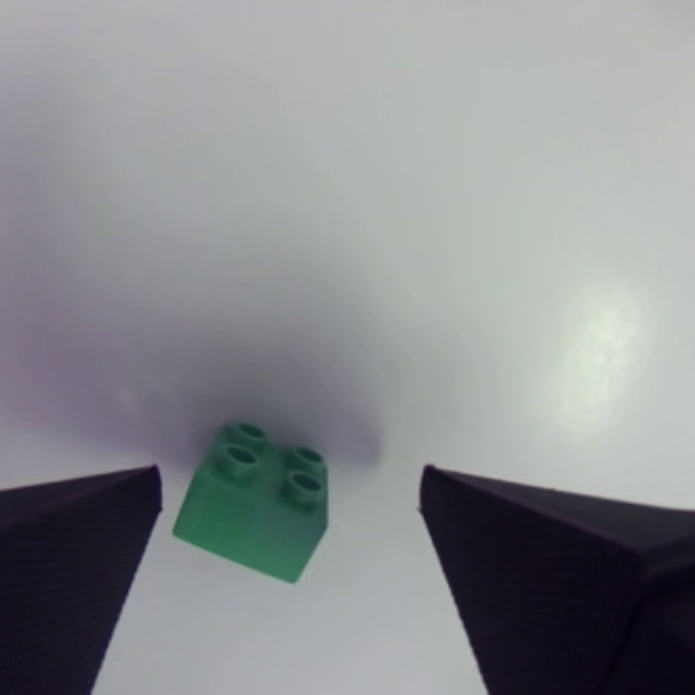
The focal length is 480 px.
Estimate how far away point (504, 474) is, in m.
0.128
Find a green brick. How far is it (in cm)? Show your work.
Pixel: (253, 502)
Endpoints: (194, 473), (326, 528)
Size in the image = sqrt((326 - 194)^2 + (528 - 473)^2) = 143 px
Physical size ≈ 3.1 cm
Depth = focal length * physical size / size in the image = 480 * 3.1 / 143 = 10.4 cm
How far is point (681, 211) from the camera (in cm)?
10.9
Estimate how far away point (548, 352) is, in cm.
12.0
